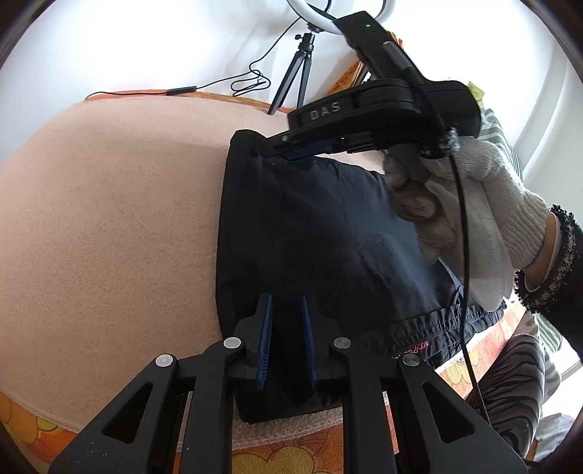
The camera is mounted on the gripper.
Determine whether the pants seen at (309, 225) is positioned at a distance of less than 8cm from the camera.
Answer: No
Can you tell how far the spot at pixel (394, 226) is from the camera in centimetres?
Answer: 22.4
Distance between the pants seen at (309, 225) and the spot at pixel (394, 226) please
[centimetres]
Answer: 11.0
